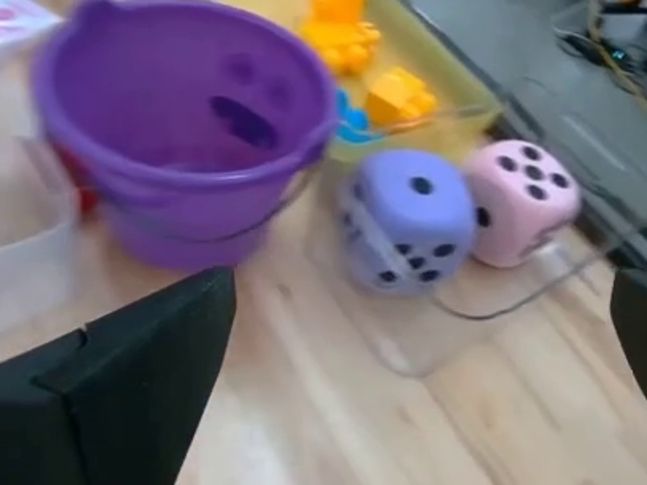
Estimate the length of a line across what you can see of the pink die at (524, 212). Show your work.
Actual size: about 9.7 cm
Edge pixels: (519, 141), (528, 257)
Size in pixels = sqrt((528 - 519)^2 + (257 - 141)^2) = 116 px
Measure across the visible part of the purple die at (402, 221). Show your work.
Actual size: about 9.1 cm
Edge pixels: (345, 231), (473, 210)
Size in pixels = sqrt((473 - 345)^2 + (231 - 210)^2) = 130 px
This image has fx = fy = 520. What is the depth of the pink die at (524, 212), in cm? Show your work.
Distance = focal length * actual size / size in pixels = 520 * 9.7 / 116 = 43.5 cm
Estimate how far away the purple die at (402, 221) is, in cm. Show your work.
Distance = focal length * actual size / size in pixels = 520 * 9.1 / 130 = 36.4 cm
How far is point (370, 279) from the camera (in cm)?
38.0
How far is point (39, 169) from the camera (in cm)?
32.7
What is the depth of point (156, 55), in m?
0.352
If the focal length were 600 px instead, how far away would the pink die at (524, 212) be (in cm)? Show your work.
Distance = focal length * actual size / size in pixels = 600 * 9.7 / 116 = 50.2 cm
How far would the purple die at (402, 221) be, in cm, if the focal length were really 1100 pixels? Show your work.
Distance = focal length * actual size / size in pixels = 1100 * 9.1 / 130 = 77.0 cm
